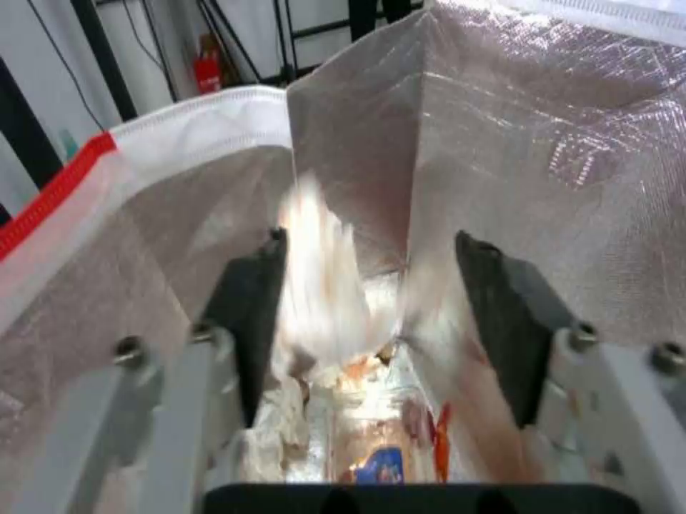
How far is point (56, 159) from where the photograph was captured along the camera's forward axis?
67.4 cm

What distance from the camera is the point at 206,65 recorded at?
2.37 m

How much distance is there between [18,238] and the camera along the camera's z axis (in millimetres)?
139

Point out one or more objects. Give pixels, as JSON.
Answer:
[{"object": "blurred white tissue", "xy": [322, 286]}, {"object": "clear tray", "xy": [378, 435]}, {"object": "takeout bag", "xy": [543, 156]}]
